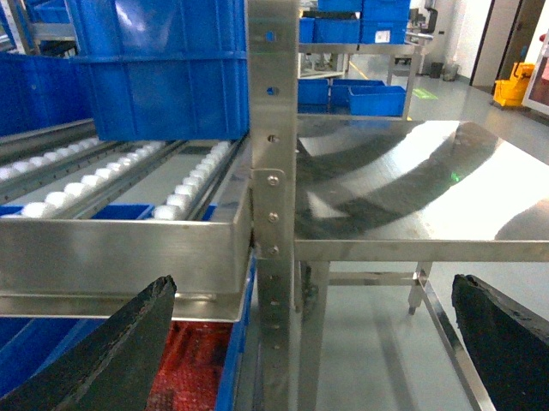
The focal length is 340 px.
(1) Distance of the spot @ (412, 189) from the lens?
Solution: It's 0.609 meters away.
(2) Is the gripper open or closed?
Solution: The gripper is open.
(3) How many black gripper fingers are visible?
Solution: Two fingers.
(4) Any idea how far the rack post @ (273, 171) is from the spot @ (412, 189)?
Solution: About 0.339 meters.
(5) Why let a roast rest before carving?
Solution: Resting helps the meat keep its juices when it is cut.
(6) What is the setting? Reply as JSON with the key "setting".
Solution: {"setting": "indoor work area with metal tables and racks"}
